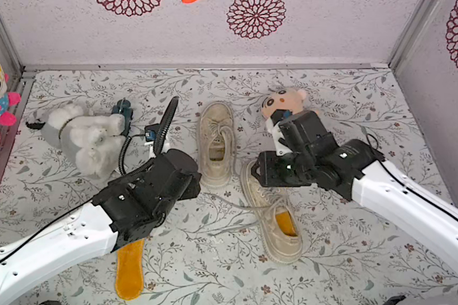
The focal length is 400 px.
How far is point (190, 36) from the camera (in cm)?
120.6
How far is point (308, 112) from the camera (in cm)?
63.6
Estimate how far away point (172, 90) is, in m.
1.18
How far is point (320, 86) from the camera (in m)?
1.20
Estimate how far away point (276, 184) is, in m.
0.73
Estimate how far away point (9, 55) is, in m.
1.23
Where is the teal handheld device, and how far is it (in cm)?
(123, 107), 102.3 cm
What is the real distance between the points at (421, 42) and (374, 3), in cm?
18.9
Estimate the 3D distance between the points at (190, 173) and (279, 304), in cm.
40.8
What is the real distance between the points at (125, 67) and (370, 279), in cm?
86.3
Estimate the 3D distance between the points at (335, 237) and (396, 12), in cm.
66.9
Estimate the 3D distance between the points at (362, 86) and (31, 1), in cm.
98.7
